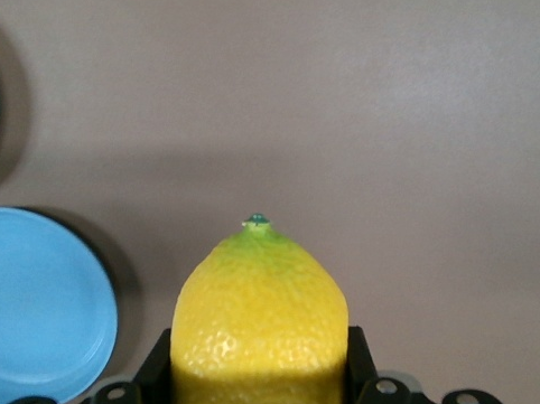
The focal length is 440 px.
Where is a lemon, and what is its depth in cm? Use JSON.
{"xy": [260, 323], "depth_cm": 12.0}
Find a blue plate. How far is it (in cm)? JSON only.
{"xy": [24, 308], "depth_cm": 40.6}
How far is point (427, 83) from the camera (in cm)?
37.8
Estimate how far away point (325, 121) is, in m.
0.39
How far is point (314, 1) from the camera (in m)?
0.37
